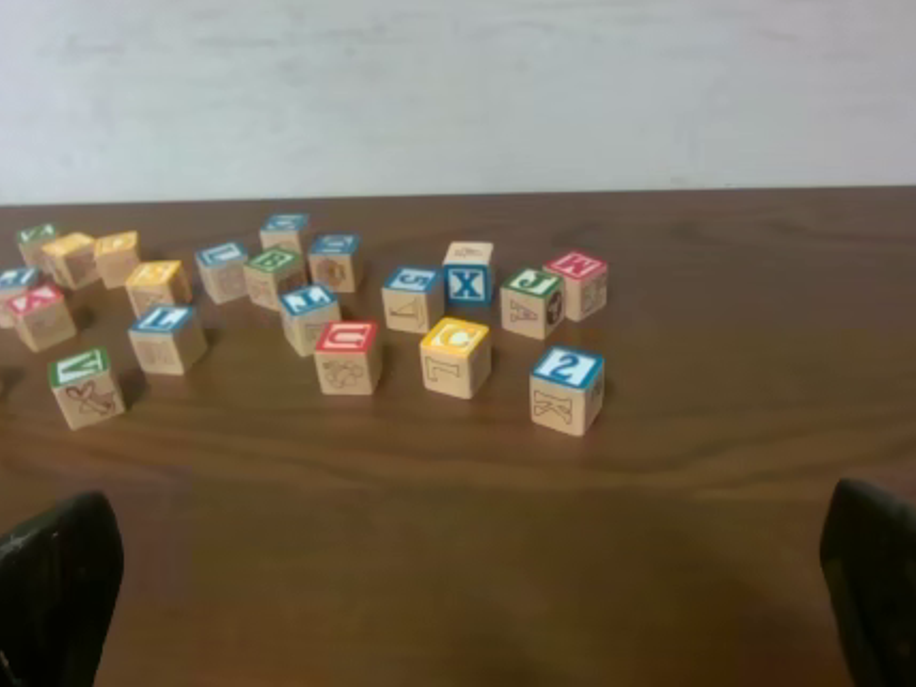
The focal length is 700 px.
grip width for the red-lettered cube located at [349, 342] = 35 millimetres
estimated 3D distance, the red-lettered cube located at [349, 342] to the green block located at [84, 365] = 146 millimetres
the green block located at [84, 365] depth (from camera) = 377 millimetres
